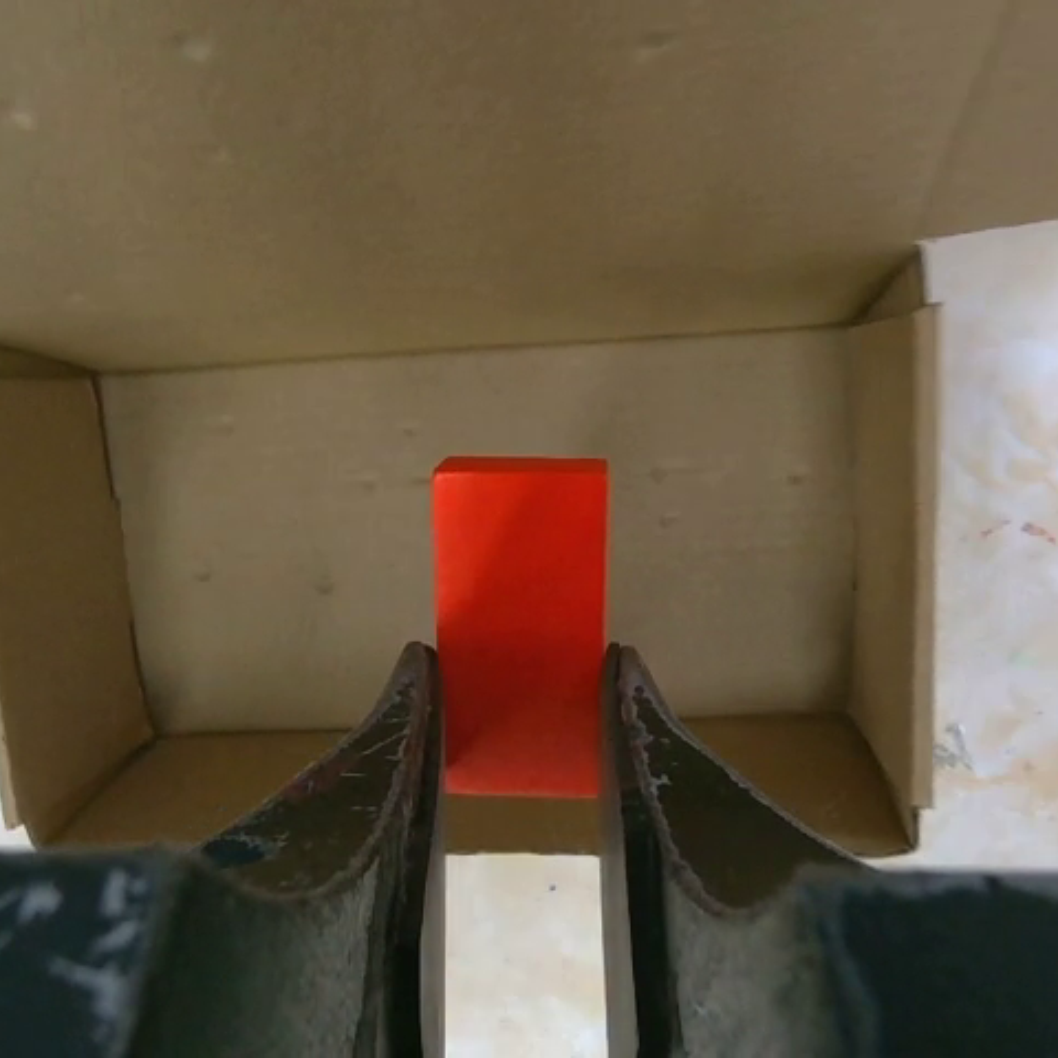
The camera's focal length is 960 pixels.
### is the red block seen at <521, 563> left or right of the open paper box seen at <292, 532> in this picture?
right

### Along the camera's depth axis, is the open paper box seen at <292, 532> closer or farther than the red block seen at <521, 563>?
farther

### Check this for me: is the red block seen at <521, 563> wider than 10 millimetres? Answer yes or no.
Yes

